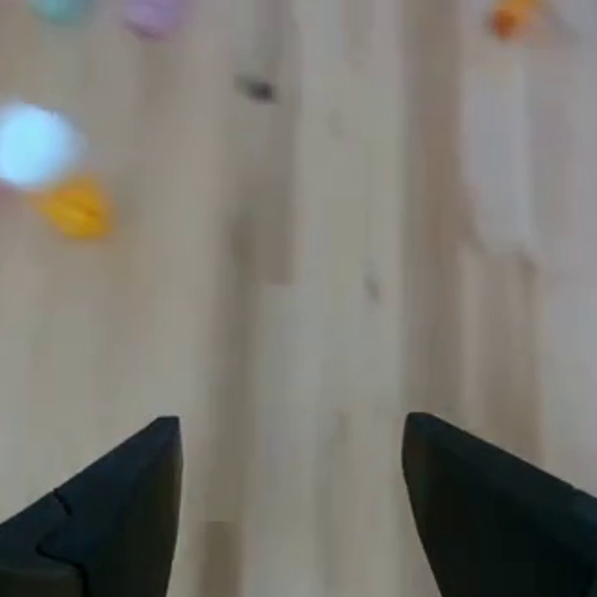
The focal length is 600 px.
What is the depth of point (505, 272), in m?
0.378
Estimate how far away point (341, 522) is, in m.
0.355
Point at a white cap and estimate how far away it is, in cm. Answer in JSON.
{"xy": [23, 139], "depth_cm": 18.3}
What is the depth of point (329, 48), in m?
0.414
